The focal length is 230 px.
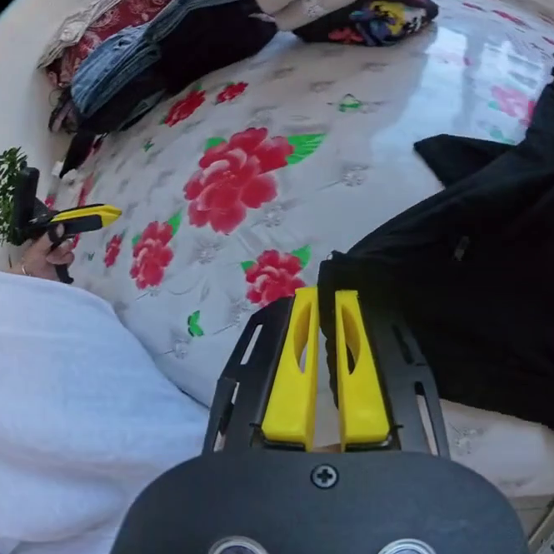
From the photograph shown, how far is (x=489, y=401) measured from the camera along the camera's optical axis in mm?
142

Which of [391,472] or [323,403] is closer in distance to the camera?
[391,472]

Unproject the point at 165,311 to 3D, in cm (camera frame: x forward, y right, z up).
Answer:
(33.0, -16.9, -4.8)

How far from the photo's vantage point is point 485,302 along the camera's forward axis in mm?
169

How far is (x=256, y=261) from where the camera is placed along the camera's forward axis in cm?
28.3

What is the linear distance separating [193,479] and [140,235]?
17.93 inches

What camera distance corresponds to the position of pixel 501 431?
12.9 cm

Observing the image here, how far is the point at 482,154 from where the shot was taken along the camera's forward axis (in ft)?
0.63

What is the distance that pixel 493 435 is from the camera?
0.13 metres

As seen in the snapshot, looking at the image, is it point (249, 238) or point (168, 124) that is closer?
point (249, 238)

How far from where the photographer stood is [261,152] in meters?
0.33

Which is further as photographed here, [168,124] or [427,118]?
[168,124]

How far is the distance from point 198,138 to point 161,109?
1.065 ft

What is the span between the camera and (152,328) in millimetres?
336

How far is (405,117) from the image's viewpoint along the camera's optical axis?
0.25 meters

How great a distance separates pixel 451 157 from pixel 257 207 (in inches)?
10.09

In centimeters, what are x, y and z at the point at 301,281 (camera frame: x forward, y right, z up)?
(25.3, 2.7, -0.4)

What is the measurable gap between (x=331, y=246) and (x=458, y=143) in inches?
8.57

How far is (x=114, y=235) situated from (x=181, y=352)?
0.34 meters

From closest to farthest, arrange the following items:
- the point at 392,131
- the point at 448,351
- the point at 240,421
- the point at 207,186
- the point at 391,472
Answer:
the point at 391,472 → the point at 240,421 → the point at 448,351 → the point at 392,131 → the point at 207,186

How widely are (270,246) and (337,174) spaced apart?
121 mm

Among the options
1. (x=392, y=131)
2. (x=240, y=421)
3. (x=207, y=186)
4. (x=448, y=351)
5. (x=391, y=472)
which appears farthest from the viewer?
(x=207, y=186)

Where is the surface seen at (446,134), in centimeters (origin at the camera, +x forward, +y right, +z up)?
(21.8, 20.9, 19.2)
